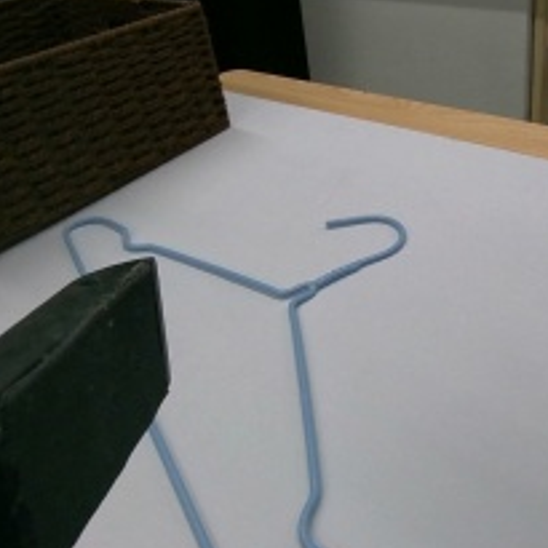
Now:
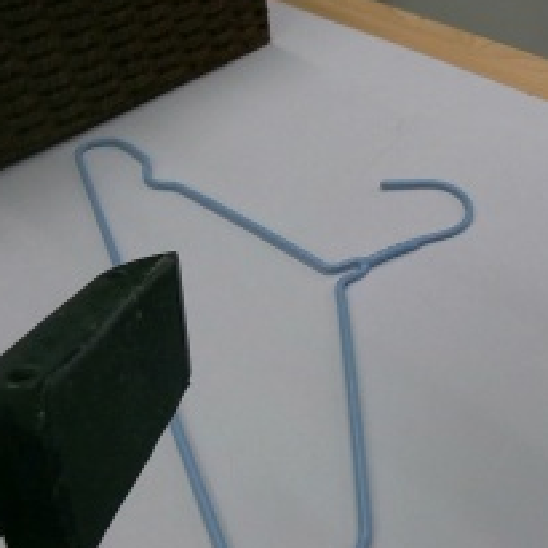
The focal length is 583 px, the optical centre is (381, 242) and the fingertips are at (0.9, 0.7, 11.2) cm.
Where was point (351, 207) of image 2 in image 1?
[301, 244]
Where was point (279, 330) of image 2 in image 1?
[240, 348]
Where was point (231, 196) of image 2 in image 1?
[198, 249]
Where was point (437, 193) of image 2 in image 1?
[374, 225]
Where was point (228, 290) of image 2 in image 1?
[196, 322]
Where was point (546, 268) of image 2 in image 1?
[471, 272]
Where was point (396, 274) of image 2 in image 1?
[341, 292]
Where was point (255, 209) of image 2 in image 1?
[219, 257]
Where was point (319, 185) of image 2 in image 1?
[273, 231]
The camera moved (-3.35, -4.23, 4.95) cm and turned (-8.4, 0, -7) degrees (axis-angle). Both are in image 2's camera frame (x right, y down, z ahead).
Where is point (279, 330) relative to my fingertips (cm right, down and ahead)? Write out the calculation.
Match in image 1: (240, 348)
Lens distortion: small
Without the rotation = (240, 348) rotated by (8.4, 0, 7) degrees = (235, 244)
Disparity in y = 244 − 330 = -86 px
Pixels from centre = 244 − 242 = 2 px
Depth = (focal length × move down − pixels from centre × move ahead) ÷ disparity = (583 × (-4.23) − 2 × 4.95) ÷ (-86) = (-2466.09 − 9.9) ÷ (-86) = -2475.99 ÷ (-86) = 28.8 cm
Right of the camera = (x − centre x) × depth ÷ focal length = (279 − 381) × 28.8 ÷ 583 = -5.0 cm
Down from the camera = (y − centre y) × depth ÷ focal length = (330 − 242) × 28.8 ÷ 583 = 4.3 cm
Offset = (right, down, depth) − fingertips = (-5.0, 4.3, 28.8) − (0.9, 0.7, 11.2) = (-5.9, 3.6, 17.6) cm
Would closing now pinch that exact spot? no
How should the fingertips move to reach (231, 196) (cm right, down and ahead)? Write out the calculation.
Match in image 1: (198, 249)
Lens distortion: small
Without the rotation = (198, 249) rotated by (8.4, 0, 7) degrees = (202, 141)
Disparity in y = 141 − 196 = -55 px
Pixels from centre = 141 − 242 = -101 px
Depth = (focal length × move down − pixels from centre × move ahead) ÷ disparity = (583 × (-4.23) − (-101) × 4.95) ÷ (-55) = (-2466.09 − (-499.95)) ÷ (-55) = -1966.14 ÷ (-55) = 35.7 cm
Right of the camera = (x − centre x) × depth ÷ focal length = (231 − 381) × 35.7 ÷ 583 = -9.2 cm
Down from the camera = (y − centre y) × depth ÷ focal length = (196 − 242) × 35.7 ÷ 583 = -2.8 cm
Offset = (right, down, depth) − fingertips = (-9.2, -2.8, 35.7) − (0.9, 0.7, 11.2) = (-10.1, -3.5, 24.5) cm
Would closing now pinch that exact spot? no
